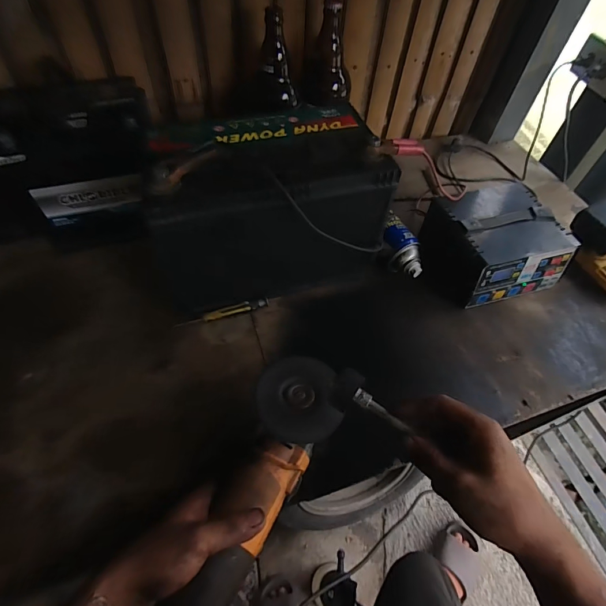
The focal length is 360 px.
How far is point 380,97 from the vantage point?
0.77 m

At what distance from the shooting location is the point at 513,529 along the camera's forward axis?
255 mm

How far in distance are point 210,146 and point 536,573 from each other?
0.48m

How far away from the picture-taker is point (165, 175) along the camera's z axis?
1.266 feet

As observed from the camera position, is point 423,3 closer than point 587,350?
No

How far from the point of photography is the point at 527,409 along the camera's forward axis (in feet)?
1.58

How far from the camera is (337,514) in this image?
1.11 m

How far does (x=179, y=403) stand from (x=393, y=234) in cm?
39.5

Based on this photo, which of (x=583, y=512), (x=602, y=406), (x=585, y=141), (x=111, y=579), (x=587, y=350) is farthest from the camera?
(x=602, y=406)

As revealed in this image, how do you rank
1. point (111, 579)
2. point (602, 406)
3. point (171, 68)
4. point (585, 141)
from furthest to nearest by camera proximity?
point (602, 406), point (585, 141), point (171, 68), point (111, 579)

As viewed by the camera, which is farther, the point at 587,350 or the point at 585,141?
the point at 585,141

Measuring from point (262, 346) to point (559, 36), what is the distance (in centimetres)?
81.1

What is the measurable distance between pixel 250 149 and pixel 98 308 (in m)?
0.34

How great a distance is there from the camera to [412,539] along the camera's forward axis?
1.18m

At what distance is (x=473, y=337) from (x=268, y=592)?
1.06m

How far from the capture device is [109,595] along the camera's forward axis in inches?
10.78

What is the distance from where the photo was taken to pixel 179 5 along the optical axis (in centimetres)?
54.7

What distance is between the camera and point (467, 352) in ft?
1.72

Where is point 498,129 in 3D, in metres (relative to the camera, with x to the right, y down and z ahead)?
(0.447, -0.397, 0.829)

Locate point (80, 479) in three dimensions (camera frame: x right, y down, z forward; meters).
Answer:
(-0.241, 0.192, 0.393)

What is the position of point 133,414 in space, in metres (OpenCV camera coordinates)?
(-0.206, 0.135, 0.442)

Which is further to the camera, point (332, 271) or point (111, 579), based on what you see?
point (332, 271)

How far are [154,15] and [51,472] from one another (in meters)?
0.65
